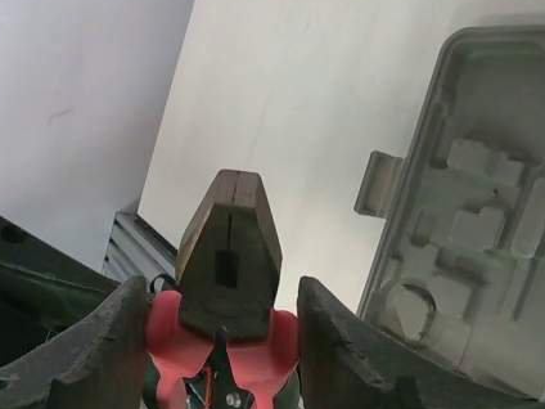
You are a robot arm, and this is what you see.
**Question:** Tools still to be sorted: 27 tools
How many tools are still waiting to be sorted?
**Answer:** There are 27 tools still to be sorted.

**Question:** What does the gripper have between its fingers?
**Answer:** It has a tool with red sides and a dark, tapered tip that looks like a pair of pliers.

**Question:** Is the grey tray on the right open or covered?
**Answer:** It is open, with its molded recesses showing.

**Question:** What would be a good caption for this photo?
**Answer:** A dark gripper holds a red-and-black tool above a pale surface beside a molded grey tray.

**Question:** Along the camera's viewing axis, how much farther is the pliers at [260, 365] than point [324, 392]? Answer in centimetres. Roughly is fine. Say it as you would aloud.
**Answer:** Four centimetres.

